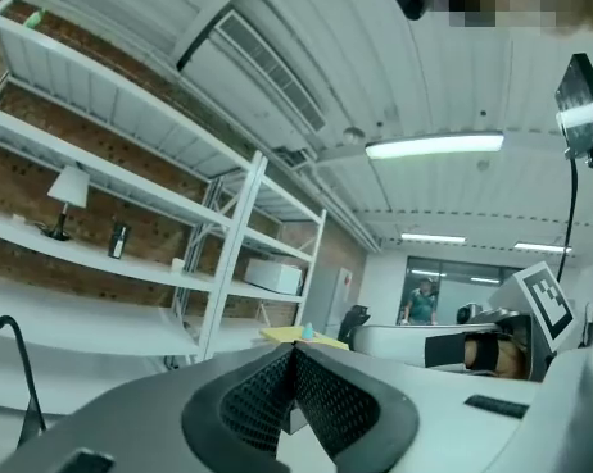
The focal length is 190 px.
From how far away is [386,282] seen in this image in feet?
16.263

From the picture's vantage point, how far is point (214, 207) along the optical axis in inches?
66.41

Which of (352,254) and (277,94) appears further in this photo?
(352,254)

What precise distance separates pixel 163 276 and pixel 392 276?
5321mm

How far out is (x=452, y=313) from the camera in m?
3.882

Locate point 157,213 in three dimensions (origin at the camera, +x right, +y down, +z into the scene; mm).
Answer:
(-1122, -200, 1355)

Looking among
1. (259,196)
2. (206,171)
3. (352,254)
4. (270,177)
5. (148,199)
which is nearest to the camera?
(148,199)

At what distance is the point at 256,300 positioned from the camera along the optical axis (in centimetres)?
224.5

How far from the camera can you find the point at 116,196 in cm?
109.4

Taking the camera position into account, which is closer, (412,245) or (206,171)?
(206,171)

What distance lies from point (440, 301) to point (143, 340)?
573.1 centimetres

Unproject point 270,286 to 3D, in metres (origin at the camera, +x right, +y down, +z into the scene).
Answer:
(-0.228, 0.438, 1.640)

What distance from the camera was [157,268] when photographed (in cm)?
96.1

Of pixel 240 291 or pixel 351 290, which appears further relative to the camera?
pixel 351 290

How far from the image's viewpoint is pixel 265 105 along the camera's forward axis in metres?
1.534

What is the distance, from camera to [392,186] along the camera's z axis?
2.840 m

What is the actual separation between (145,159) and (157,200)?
1.688ft

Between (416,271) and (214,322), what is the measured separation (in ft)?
17.168

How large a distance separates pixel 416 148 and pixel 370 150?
1.360 ft

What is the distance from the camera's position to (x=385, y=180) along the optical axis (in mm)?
2724

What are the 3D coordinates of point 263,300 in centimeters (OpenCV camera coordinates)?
(-41.3, 81.6, 235.1)

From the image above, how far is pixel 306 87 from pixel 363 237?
3386 millimetres

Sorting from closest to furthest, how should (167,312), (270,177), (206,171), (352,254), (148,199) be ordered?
(148,199) → (167,312) → (206,171) → (270,177) → (352,254)
